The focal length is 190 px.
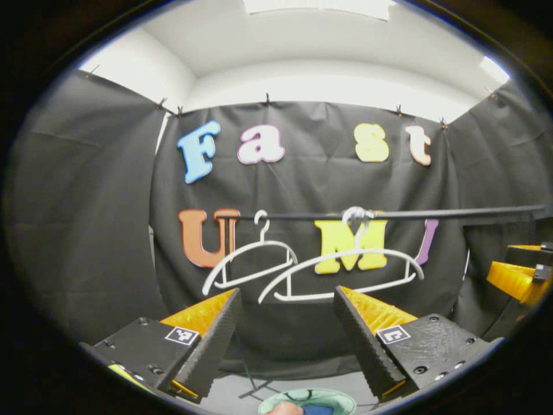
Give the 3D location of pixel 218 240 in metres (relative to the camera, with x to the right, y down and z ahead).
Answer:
(-0.252, 0.156, 0.751)

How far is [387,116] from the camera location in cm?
75.7

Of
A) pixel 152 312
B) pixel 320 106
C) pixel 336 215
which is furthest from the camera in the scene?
pixel 320 106

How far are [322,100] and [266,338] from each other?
140.8 centimetres

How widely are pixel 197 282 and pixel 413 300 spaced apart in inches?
40.41

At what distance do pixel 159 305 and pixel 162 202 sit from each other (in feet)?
1.805

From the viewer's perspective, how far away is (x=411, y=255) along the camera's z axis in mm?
638

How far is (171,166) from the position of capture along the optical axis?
787 millimetres

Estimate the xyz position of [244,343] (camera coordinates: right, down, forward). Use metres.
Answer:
(-0.177, 0.761, 0.664)

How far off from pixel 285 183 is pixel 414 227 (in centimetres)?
62.4

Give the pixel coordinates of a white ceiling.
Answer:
(319, 52)

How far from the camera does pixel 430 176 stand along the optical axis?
659 millimetres

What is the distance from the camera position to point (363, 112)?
772 millimetres

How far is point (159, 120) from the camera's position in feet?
2.488

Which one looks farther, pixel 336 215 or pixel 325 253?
pixel 325 253

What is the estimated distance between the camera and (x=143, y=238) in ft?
2.105

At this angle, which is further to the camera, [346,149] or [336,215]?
[346,149]

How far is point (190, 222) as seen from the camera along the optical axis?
0.757 metres
